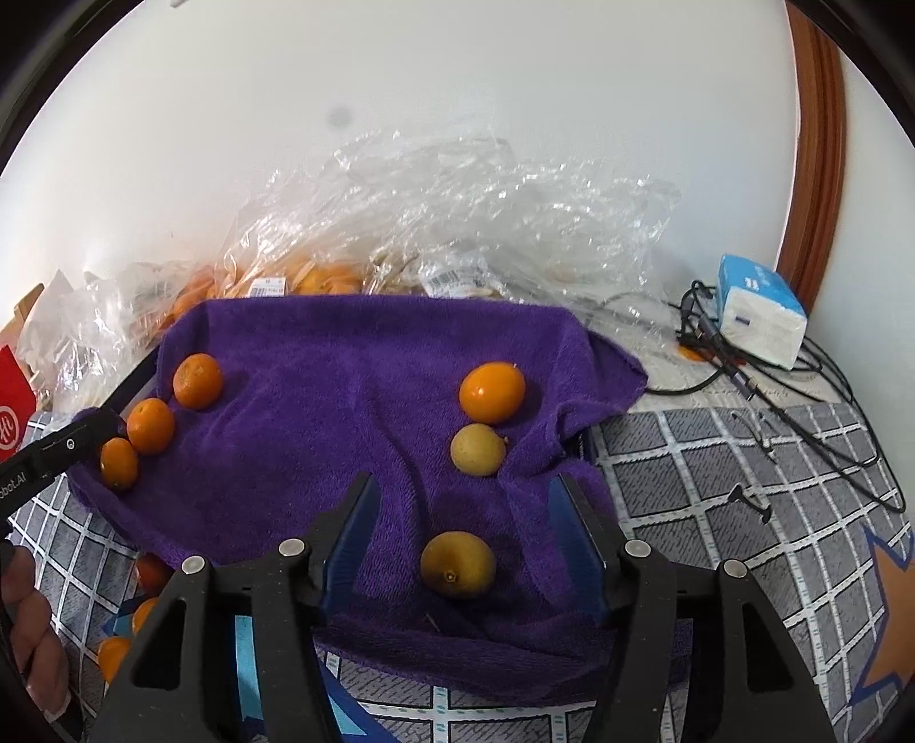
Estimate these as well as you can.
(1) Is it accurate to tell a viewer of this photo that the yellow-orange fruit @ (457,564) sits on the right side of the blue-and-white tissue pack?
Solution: no
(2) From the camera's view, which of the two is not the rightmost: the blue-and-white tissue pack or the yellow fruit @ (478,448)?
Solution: the yellow fruit
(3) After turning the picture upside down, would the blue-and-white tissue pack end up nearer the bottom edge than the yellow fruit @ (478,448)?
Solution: yes
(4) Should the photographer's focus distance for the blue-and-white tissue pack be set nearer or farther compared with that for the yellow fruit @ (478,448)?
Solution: farther
